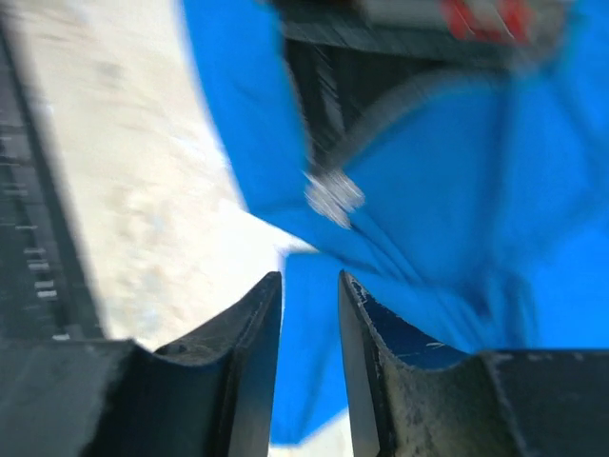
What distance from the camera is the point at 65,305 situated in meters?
0.332

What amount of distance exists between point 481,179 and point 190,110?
0.773ft

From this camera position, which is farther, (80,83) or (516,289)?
(80,83)

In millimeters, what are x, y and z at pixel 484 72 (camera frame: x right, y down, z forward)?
(51, -47, 109)

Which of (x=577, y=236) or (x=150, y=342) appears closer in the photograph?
(x=577, y=236)

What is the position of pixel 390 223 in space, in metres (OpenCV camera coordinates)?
(0.060, -0.009, 0.289)

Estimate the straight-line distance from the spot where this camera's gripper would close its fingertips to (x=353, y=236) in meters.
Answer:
0.137

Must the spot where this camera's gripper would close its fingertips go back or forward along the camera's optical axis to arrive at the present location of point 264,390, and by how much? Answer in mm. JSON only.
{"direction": "back", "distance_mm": 55}

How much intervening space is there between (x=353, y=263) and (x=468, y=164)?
114 mm

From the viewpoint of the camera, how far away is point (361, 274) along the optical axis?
286mm

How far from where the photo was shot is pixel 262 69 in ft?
0.957

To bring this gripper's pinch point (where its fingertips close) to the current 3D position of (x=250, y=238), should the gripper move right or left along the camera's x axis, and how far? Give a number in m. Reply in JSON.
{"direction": "left", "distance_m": 0.049}

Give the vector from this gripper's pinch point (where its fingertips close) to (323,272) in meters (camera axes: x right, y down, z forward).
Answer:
(0.010, 0.012, 0.144)

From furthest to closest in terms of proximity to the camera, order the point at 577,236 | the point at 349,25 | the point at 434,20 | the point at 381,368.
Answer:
the point at 577,236 > the point at 349,25 > the point at 434,20 > the point at 381,368

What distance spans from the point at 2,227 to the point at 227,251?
206 mm

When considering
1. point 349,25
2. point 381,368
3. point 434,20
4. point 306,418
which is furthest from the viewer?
point 306,418

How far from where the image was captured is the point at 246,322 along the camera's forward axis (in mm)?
92

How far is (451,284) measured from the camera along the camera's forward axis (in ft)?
0.938

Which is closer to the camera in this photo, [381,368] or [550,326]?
[381,368]

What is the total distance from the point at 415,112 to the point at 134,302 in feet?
0.917

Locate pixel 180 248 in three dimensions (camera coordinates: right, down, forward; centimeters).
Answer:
(-11.1, 1.2, 31.5)

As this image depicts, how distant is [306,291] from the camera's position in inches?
11.71

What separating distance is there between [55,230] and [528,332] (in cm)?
39.9

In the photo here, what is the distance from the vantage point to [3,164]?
32.5cm

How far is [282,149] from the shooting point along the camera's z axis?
29.4 cm

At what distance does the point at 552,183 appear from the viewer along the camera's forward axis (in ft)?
0.891

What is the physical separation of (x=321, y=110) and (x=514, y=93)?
17.8 cm
